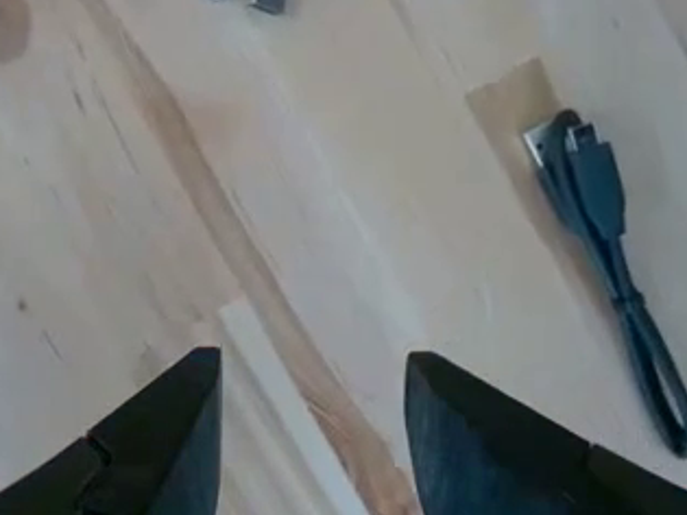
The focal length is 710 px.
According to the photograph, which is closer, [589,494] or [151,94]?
[589,494]

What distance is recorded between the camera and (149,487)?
63 millimetres

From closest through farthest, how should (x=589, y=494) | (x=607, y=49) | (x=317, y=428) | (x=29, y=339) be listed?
(x=589, y=494)
(x=29, y=339)
(x=317, y=428)
(x=607, y=49)

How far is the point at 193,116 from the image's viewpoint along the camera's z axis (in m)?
0.21

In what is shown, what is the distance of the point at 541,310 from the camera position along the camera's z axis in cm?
24.0

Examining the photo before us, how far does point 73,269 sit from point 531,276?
0.477 feet

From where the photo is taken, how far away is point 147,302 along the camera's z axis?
0.20 meters

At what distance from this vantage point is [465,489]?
85 millimetres

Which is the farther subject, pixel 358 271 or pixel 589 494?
pixel 358 271

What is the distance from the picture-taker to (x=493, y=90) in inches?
9.56

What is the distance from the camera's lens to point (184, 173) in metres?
0.21

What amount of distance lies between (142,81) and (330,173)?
0.210 ft

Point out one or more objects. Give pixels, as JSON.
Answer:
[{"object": "straight cable", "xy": [618, 276]}]

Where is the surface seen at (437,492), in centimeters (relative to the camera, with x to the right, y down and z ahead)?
(1.2, 3.1, 9.4)

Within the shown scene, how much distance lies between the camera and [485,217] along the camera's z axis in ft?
0.78

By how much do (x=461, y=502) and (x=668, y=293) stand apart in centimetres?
19.3

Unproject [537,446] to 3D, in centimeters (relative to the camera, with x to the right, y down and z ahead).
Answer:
(2.0, 2.0, 7.6)

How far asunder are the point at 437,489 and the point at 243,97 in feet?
0.51
